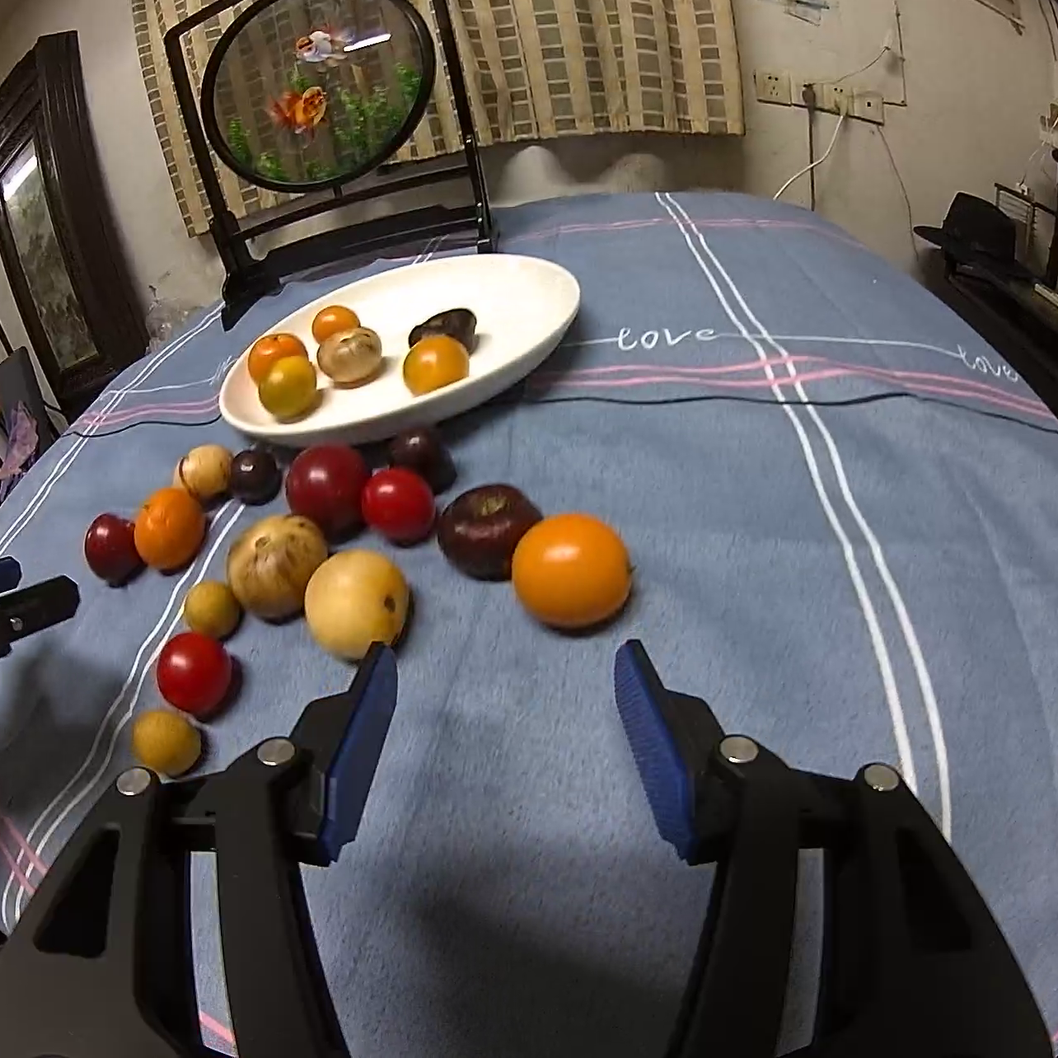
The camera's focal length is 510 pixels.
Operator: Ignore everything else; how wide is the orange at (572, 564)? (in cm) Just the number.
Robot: 3.7
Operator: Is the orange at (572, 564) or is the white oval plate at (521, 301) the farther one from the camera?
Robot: white oval plate
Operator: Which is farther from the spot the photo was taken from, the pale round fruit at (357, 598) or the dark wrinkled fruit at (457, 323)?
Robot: dark wrinkled fruit
